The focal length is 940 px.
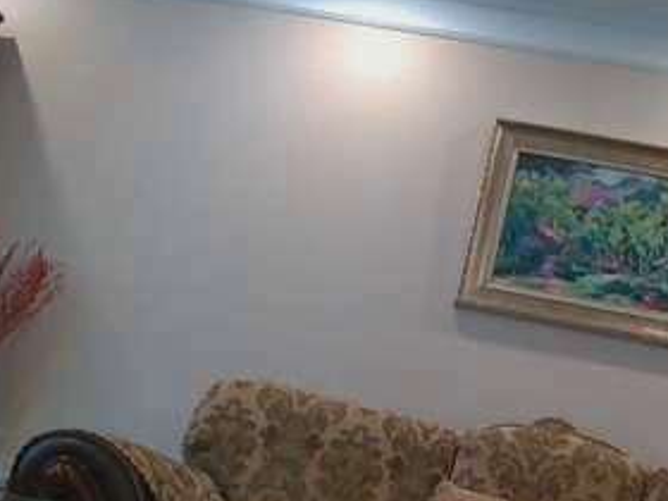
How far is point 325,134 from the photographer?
3.257m

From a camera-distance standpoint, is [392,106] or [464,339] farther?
[392,106]

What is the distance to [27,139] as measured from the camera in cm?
343.0

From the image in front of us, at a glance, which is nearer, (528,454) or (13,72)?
(528,454)

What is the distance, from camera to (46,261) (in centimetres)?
321.4

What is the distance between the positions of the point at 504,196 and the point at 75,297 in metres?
1.436

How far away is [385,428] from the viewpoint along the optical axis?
2593 millimetres

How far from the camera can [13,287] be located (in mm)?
3154

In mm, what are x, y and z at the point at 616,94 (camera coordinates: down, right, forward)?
(-528, 952, 3138)

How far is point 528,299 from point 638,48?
0.967 metres

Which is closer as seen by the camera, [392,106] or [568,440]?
[568,440]

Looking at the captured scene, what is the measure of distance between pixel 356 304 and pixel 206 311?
48.6 cm

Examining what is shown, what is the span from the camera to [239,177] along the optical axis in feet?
10.667

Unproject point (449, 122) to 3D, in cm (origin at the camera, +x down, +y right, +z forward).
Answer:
(-42.5, 39.4, 319.8)

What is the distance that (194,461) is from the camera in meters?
2.619

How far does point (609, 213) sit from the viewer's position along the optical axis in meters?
2.982

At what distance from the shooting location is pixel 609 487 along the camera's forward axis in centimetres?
242.6

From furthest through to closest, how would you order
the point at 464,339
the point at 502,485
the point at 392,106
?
the point at 392,106, the point at 464,339, the point at 502,485

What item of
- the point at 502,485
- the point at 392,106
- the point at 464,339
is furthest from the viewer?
the point at 392,106

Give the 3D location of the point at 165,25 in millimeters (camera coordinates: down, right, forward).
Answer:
(-777, -573, 3509)

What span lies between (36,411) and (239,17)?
1.513m

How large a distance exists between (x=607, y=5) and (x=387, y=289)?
124.9 cm

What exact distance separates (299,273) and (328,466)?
762 millimetres
